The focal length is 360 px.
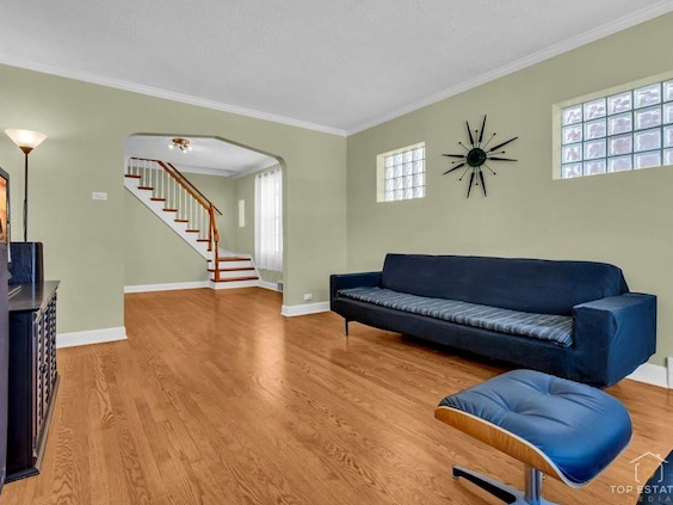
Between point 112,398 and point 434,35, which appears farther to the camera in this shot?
point 434,35

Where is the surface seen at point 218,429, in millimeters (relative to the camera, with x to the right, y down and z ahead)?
(-641, 957, 1903)

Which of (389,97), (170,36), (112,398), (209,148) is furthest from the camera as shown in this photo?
(209,148)

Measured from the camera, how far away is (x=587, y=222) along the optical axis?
2934mm

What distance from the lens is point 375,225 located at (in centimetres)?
486

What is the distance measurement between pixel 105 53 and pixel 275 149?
6.84 ft

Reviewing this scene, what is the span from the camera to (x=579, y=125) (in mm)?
3077

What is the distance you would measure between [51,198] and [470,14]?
3.89 meters

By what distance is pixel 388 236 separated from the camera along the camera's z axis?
4.65m

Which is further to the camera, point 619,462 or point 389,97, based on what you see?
point 389,97

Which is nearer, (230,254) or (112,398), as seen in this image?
(112,398)

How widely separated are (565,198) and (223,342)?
3348 mm

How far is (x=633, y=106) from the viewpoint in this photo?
110 inches

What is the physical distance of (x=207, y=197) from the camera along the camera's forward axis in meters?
8.22

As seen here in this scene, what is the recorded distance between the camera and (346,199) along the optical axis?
5.35m

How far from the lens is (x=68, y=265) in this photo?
3.31m

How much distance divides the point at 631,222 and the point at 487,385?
2110mm

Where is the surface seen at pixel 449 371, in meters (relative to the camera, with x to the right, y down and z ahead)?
(0.86, 0.92, 2.80)

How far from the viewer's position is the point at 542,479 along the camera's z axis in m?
1.41

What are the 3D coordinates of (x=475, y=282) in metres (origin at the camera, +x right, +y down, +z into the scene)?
(1.28, 0.28, 3.39)

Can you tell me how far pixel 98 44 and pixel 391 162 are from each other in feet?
11.0

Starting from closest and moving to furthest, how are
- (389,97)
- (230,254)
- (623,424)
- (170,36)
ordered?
(623,424) → (170,36) → (389,97) → (230,254)

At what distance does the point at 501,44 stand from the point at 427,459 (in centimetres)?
314
